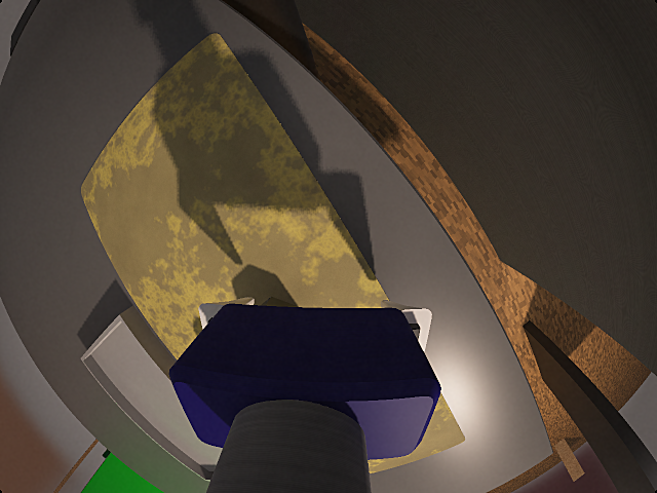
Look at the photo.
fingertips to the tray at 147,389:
11.6 in.
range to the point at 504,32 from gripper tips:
16.5 in.
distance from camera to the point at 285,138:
6.2 in.
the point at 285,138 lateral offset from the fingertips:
Left 0.8 in.
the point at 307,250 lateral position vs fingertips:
Left 0.3 in.
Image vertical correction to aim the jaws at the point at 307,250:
Up.
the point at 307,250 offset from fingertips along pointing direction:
0.6 in.
